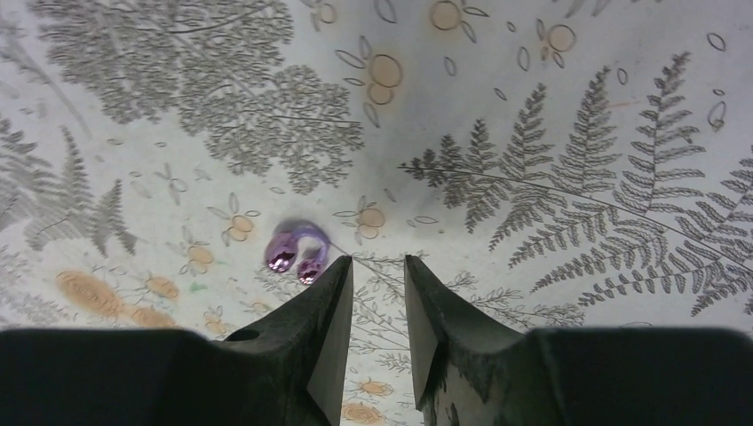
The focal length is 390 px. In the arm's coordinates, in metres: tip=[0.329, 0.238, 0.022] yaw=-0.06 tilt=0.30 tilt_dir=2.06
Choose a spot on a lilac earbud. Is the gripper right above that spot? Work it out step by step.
Lilac earbud: pixel (281, 253)
Spot straight below the gripper: (385, 235)
Gap right in the image ≈ -0.045 m
Gap up in the image ≈ -0.011 m
Image right, in the arm's axes = (cos(yaw), sin(yaw)) = (cos(-0.06), sin(-0.06)) = (0.998, -0.060)
Image up, in the arm's axes = (-sin(yaw), cos(yaw)) = (0.060, 0.998)
Move = gap right × image right + gap up × image up = -0.045 × (0.998, -0.060) + (-0.011) × (0.060, 0.998) = (-0.046, -0.008) m
Goal = tip + move = (0.329, 0.238) + (-0.046, -0.008) = (0.283, 0.230) m
Distance to move = √((-0.046)² + (-0.008)²) = 0.047 m
Lined up (within 0.02 m)? 0.047 ≥ 0.02, so no
